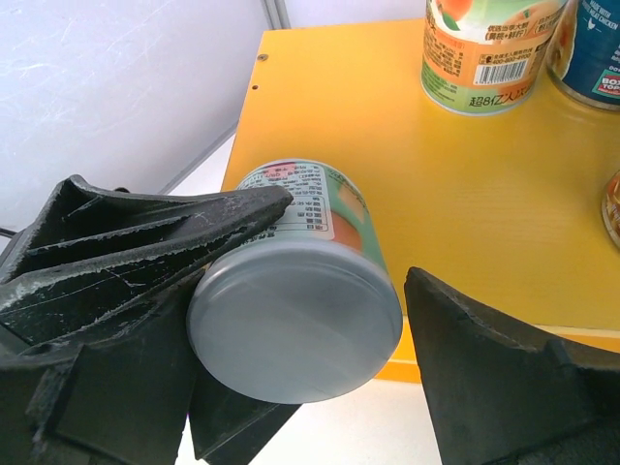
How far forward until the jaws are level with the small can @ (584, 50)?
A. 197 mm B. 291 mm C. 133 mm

C

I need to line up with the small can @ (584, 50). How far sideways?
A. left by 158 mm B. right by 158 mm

B

